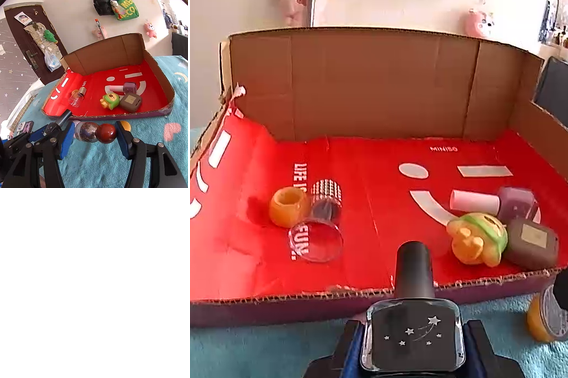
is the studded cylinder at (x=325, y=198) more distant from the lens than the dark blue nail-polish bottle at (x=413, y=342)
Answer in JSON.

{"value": true}

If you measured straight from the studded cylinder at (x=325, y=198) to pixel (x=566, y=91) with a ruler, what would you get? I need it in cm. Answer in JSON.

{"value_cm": 152.4}

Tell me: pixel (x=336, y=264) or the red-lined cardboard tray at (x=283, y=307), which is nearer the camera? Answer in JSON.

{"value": "red-lined cardboard tray at (x=283, y=307)"}

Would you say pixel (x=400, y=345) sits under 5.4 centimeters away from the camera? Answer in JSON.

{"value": false}

